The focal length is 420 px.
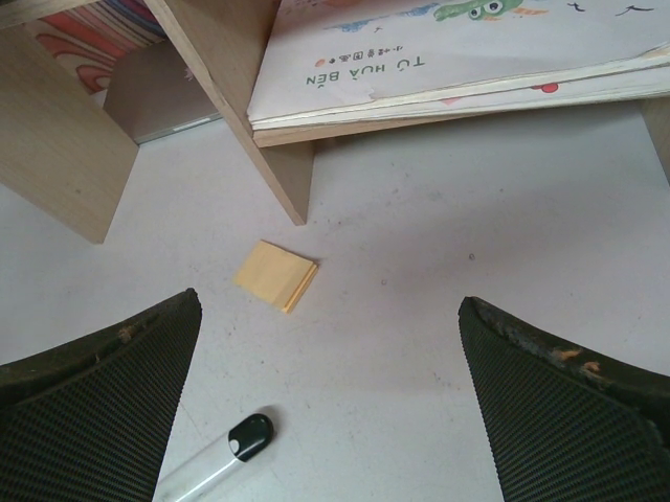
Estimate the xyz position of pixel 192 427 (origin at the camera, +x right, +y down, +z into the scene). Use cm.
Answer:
(-11.9, 14.5, 34.7)

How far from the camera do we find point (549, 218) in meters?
0.347

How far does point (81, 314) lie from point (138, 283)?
7.1 cm

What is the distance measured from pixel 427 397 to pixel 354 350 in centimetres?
6.8

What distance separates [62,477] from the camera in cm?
7.6

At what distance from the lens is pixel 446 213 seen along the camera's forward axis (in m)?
0.375

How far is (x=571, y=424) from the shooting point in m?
0.081

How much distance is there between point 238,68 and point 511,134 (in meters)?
0.259

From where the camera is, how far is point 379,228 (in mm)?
388

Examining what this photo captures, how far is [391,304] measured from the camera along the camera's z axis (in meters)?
0.349

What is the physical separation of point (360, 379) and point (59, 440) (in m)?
0.271

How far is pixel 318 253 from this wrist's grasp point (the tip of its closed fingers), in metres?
0.245

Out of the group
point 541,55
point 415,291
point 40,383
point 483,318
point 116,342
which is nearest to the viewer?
point 40,383

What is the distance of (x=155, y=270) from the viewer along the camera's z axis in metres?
0.440

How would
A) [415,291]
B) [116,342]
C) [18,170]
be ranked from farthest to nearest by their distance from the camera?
[18,170] → [415,291] → [116,342]

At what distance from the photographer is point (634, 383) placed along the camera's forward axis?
0.237 ft

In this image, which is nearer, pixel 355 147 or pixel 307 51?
pixel 307 51

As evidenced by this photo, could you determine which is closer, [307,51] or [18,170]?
[307,51]

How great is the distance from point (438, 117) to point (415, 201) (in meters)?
0.123

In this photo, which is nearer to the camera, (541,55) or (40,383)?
(40,383)

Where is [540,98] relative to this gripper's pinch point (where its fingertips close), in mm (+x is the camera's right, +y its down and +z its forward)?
(126, -112, 98)

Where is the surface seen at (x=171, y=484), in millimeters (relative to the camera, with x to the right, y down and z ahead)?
(-125, 176, 315)

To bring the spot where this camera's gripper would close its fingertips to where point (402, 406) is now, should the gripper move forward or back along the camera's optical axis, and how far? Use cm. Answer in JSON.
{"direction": "forward", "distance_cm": 16.0}

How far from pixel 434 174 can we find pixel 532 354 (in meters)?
0.323

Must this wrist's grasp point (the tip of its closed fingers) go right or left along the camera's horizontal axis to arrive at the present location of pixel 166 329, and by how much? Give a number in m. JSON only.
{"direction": "left", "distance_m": 0.047}

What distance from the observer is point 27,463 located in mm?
68

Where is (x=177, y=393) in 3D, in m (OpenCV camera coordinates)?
(-0.049, 0.043, 0.129)
